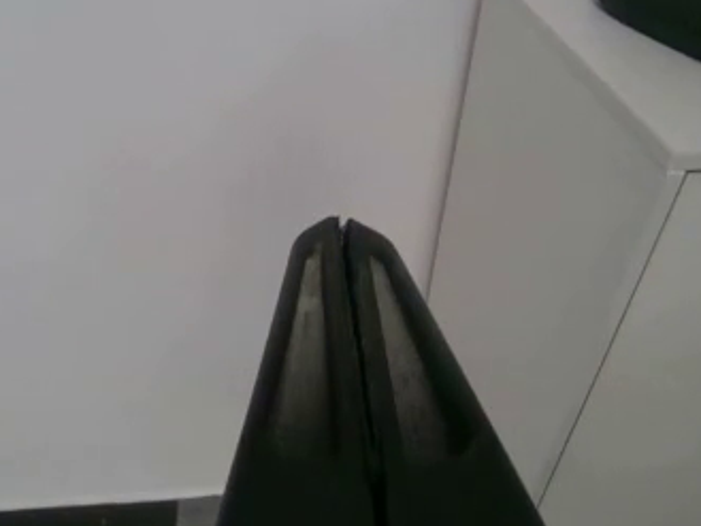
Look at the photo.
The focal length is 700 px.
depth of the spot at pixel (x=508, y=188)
0.459 meters

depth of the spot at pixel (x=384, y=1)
0.493 meters

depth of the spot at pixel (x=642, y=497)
0.463 meters

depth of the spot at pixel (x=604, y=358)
0.351 meters

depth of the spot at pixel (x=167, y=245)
0.581 meters

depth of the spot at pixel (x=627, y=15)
0.391 meters

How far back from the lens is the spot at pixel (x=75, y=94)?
0.486 meters

